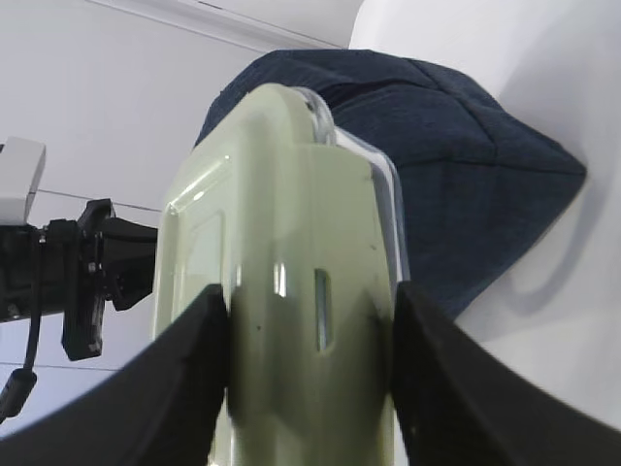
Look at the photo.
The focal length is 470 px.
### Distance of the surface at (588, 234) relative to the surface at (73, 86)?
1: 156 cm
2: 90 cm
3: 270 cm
2

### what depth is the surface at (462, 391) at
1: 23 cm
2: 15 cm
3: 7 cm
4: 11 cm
3

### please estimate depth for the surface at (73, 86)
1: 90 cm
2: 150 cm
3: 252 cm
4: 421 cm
1

